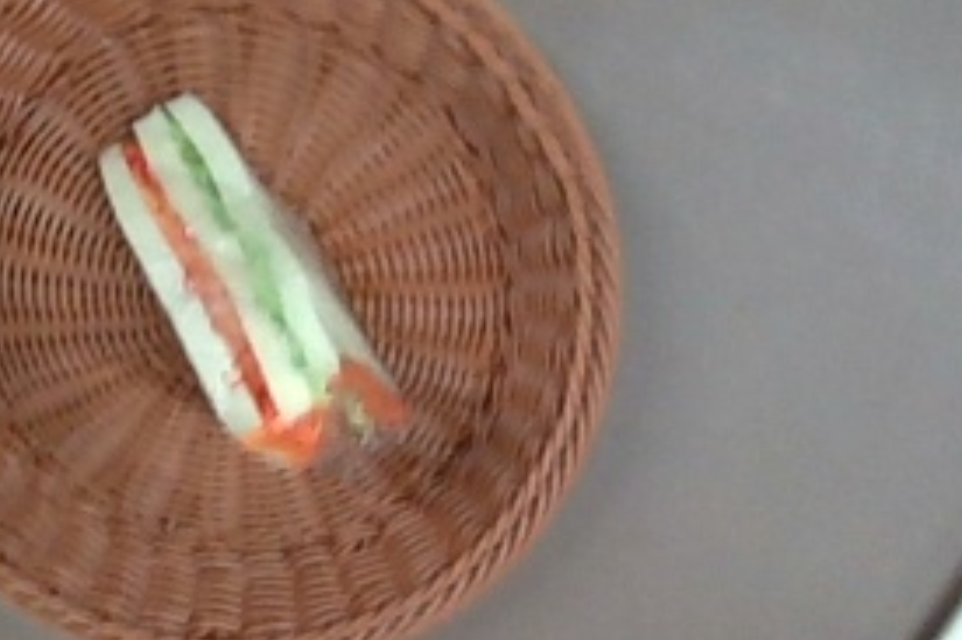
Question: Which item is narrower across in real life, the basket at (8, 456) or the sandwich at (243, 281)?
Answer: sandwich

Question: Which way in the image, up or down, should the robot move the basket at (8, 456) to put it at the sandwich at (243, 281)?
Answer: up

Question: left or right: which way does the sandwich at (243, 281) go to reach the basket at (8, 456)?
Answer: left

